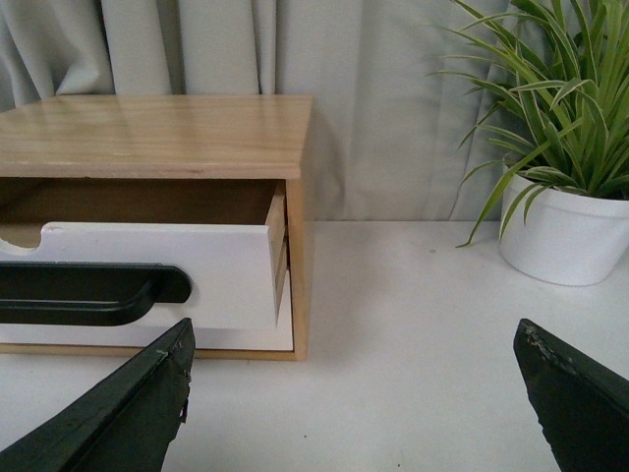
Measured from the camera, pixel 591,257 is 460 millimeters away.
Seen from the camera, pixel 161,232 lies at a depth of 226 millimeters.
Between pixel 362,120 and pixel 446,220, the one lying at greater depth is pixel 446,220.
Going straight from pixel 362,120 to pixel 42,22 covers 411 millimeters.
The additional distance from the camera to pixel 42,22, beyond pixel 106,393, is 393 millimeters.
From the lens, pixel 241,442 is about 319 millimeters away.
